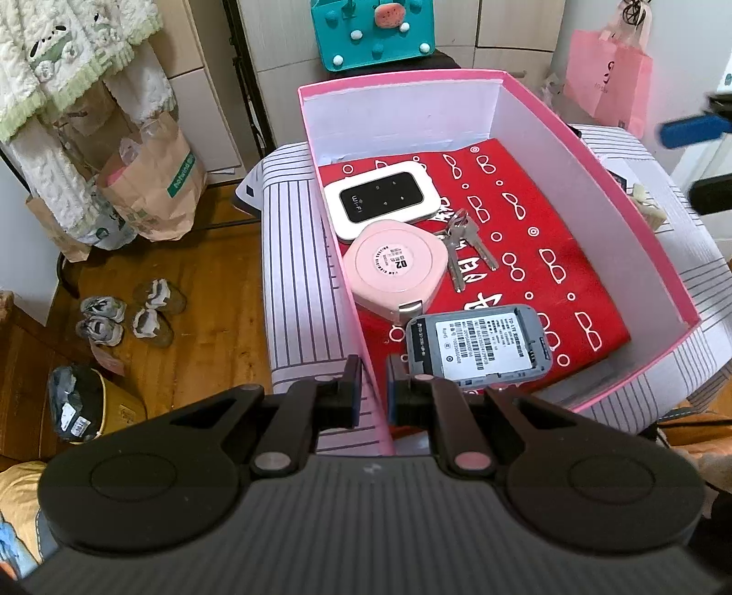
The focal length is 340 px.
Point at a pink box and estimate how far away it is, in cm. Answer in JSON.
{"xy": [415, 110], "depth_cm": 30.1}
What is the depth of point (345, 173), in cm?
31.4
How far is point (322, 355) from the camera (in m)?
0.251
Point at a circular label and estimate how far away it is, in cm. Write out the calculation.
Pixel: (392, 259)
Edge pixels: (374, 259), (413, 259)
Span in pixels = 413 - 374 = 39 px
True span: about 2.9 cm
Depth = focal length * true span / span in pixels = 340 * 2.9 / 39 = 25.3 cm
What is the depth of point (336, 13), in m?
0.600
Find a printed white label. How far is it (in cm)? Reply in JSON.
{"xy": [481, 346], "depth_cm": 22.2}
